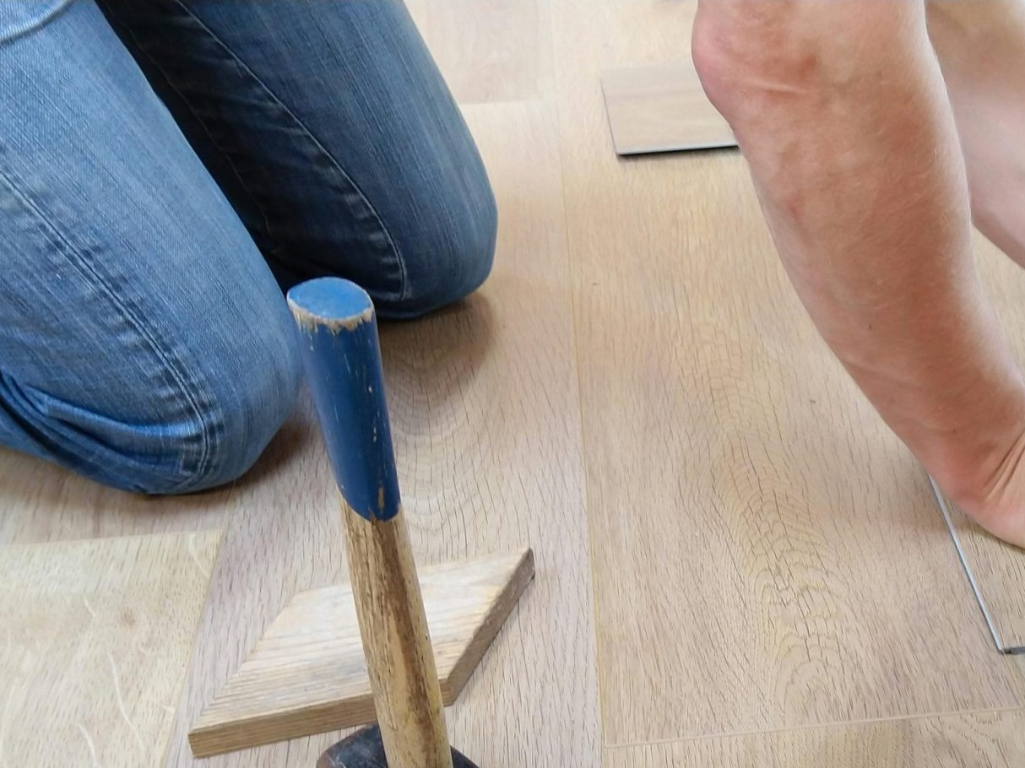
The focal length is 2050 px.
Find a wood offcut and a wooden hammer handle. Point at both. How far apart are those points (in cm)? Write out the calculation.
Wood offcut: at (333, 653), depth ~ 89.2 cm
Wooden hammer handle: at (375, 537), depth ~ 71.1 cm
Gap in the image plane ~ 7.6 cm
Depth gap = 89.2 - 71.1 = 18.1 cm
Total distance = sqrt(gap in the image plane**2 + depth gap**2) = sqrt(7.6**2 + 18.1**2) = 19.6 cm
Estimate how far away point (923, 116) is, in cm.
81.1
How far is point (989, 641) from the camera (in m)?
0.92
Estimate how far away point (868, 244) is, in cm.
82.8
